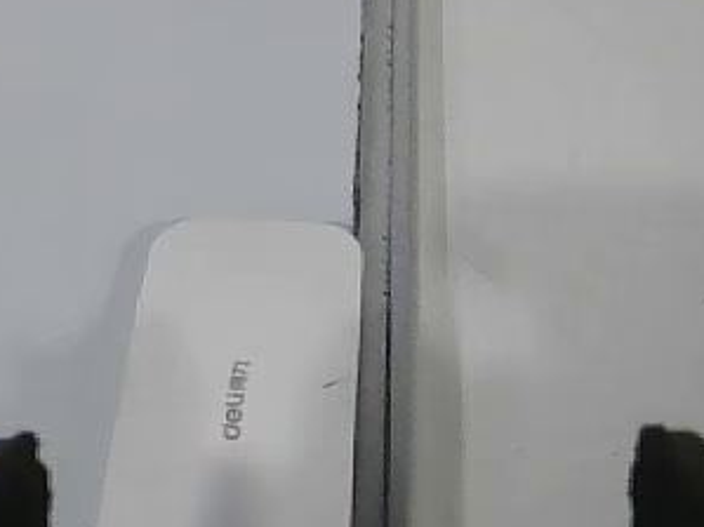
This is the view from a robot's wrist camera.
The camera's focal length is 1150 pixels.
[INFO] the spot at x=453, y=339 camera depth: 0.353 m
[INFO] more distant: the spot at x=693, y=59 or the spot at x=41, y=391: the spot at x=693, y=59
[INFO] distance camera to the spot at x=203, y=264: 0.322 m
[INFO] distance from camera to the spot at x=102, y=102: 0.399 m
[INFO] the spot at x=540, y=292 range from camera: 0.363 m
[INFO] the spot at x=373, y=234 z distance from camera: 0.367 m
